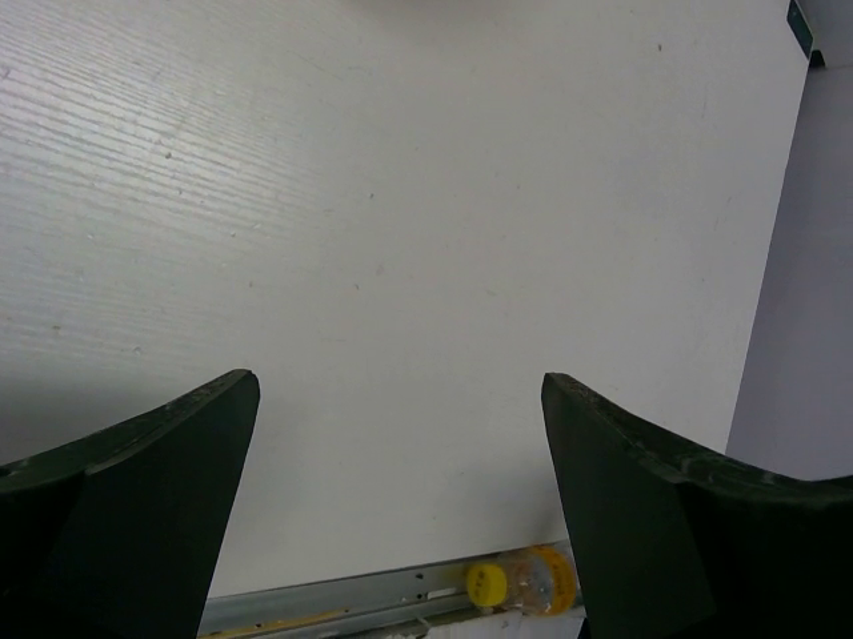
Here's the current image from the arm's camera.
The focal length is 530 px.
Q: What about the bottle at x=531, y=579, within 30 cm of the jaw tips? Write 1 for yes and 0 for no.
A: 0
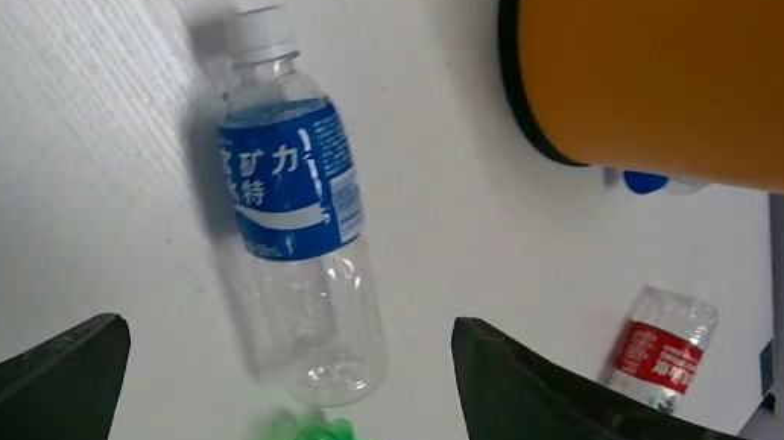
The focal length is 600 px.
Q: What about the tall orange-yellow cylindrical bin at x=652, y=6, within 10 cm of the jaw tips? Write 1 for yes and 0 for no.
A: 0
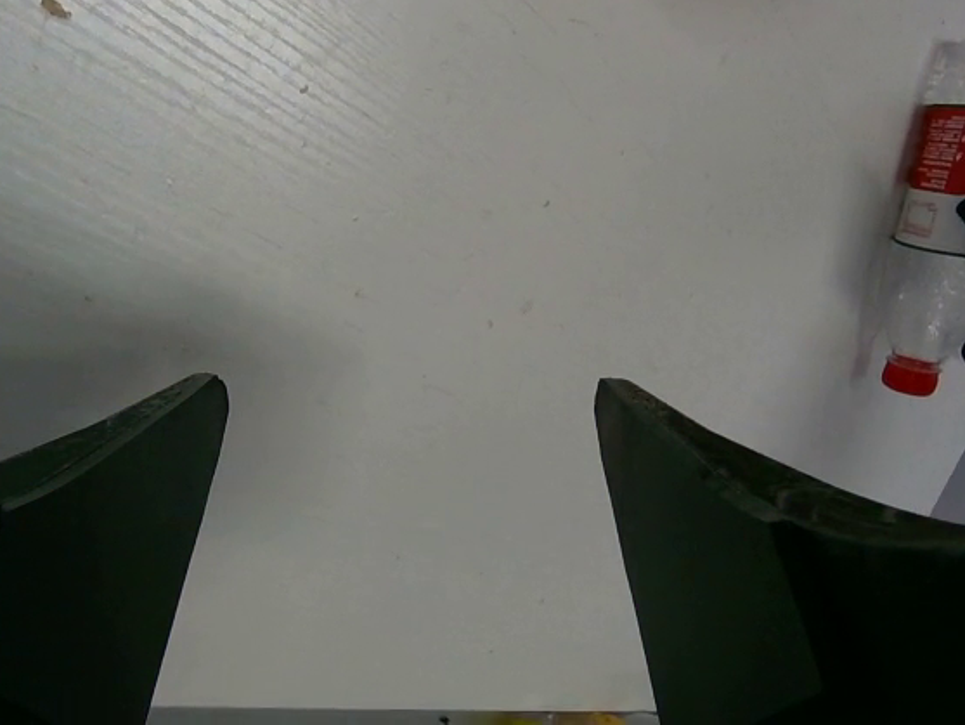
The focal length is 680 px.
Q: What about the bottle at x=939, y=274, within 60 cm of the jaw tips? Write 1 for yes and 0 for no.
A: 1
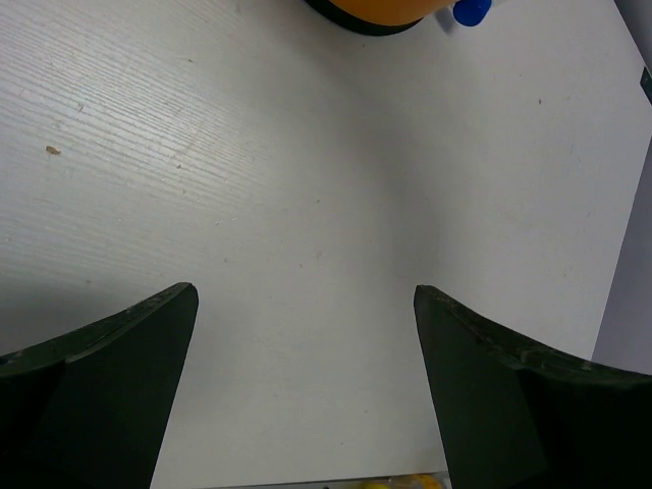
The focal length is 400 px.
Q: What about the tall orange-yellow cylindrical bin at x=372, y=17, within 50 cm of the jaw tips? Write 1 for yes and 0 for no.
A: 1
